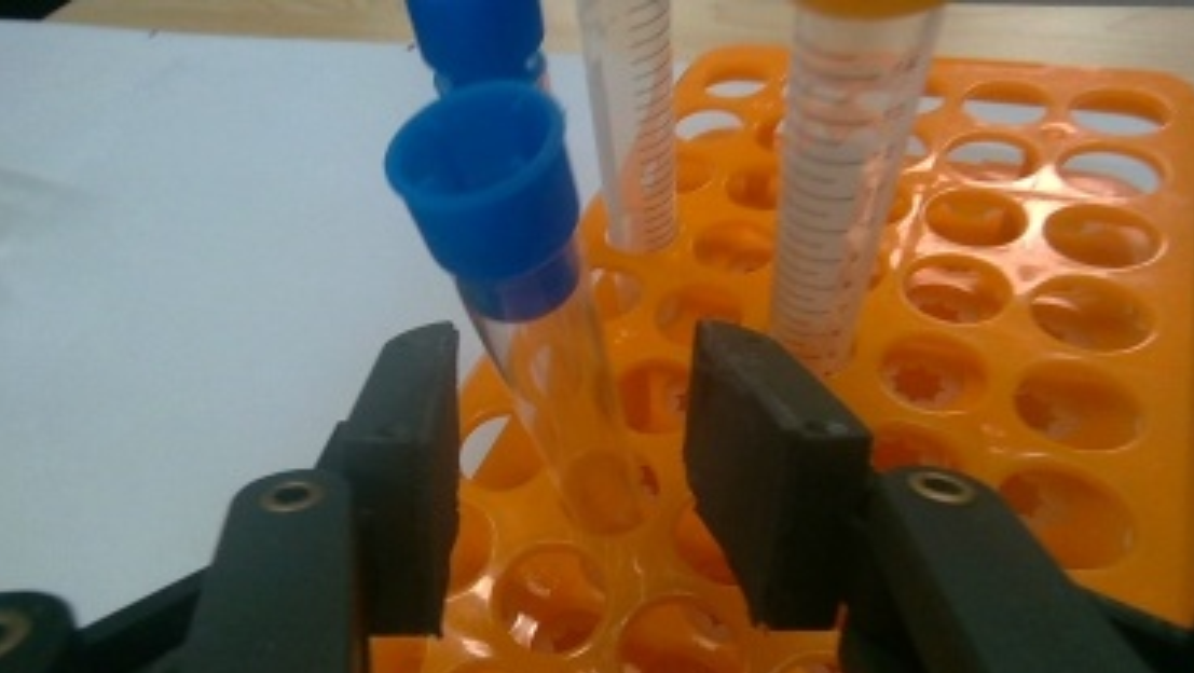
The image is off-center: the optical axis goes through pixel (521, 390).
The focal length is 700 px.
Output the position of the blue-capped tube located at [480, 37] relative to the camera: x, y, z in m, axes x right, y down, z forward.
(-0.005, -0.040, 0.080)

